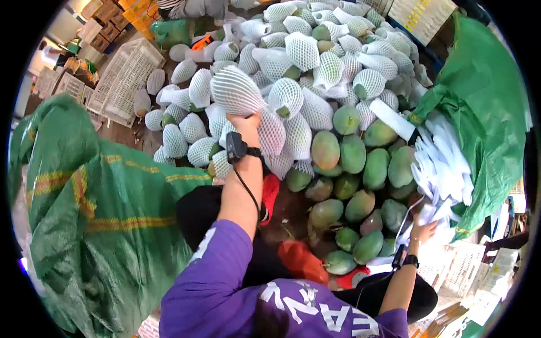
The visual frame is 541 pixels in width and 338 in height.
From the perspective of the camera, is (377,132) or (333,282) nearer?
(377,132)

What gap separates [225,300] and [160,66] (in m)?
1.38

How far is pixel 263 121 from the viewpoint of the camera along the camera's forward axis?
56.3cm

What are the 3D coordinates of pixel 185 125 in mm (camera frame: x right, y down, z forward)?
(-421, -211, 740)

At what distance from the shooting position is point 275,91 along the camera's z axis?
1.792 feet

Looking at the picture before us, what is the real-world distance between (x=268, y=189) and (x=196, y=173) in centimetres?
29.0

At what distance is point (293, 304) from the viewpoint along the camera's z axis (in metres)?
0.21

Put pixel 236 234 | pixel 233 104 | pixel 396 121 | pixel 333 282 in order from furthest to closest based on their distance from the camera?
pixel 333 282 > pixel 396 121 > pixel 233 104 > pixel 236 234

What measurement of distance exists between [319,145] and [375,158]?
22.8cm

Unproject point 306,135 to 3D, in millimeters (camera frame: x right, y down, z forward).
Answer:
(118, -122, 599)

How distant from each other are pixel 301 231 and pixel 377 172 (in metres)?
0.40

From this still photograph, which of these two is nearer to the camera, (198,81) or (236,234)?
(236,234)

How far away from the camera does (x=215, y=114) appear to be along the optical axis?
2.234ft

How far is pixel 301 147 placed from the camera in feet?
1.99

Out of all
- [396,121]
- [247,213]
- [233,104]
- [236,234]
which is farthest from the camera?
[396,121]

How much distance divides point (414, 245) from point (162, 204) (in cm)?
75.0

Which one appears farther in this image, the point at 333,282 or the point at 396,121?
the point at 333,282

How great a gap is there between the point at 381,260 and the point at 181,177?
86.8 centimetres

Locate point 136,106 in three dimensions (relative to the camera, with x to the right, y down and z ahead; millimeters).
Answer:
(-856, -396, 775)

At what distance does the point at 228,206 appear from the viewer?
0.32 meters

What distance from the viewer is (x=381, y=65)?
0.52 meters

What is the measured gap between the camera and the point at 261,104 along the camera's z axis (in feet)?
1.62

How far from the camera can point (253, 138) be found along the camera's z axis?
442 millimetres
